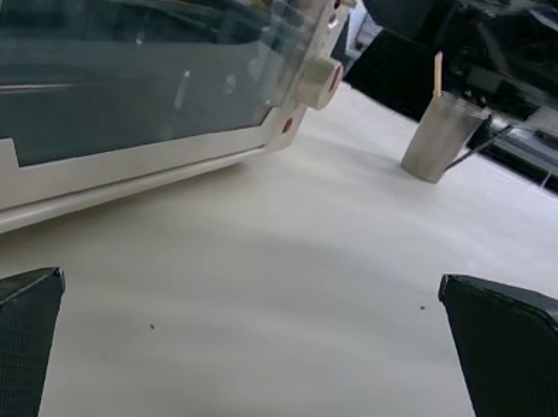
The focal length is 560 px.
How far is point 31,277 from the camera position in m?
0.088

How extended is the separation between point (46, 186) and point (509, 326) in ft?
0.648

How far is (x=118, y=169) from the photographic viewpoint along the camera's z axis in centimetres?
27.1

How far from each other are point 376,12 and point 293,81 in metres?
0.114

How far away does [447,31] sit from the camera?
0.303 meters

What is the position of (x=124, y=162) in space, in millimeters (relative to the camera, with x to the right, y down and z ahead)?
(-77, -23, 274)

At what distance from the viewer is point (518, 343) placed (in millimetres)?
82

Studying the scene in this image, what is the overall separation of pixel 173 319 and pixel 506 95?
0.695 feet

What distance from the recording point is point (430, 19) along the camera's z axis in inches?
11.87

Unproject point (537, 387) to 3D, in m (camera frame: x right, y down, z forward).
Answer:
(0.034, 0.024, 0.076)

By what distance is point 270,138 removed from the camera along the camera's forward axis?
1.388 feet

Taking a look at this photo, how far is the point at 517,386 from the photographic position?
3.17 inches

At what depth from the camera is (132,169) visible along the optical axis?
0.282 m

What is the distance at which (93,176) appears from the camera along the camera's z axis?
0.256 metres

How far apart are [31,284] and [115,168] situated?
194mm

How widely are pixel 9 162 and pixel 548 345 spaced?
191 millimetres

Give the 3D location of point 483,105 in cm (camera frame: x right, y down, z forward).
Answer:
(11.2, -5.7, 33.2)
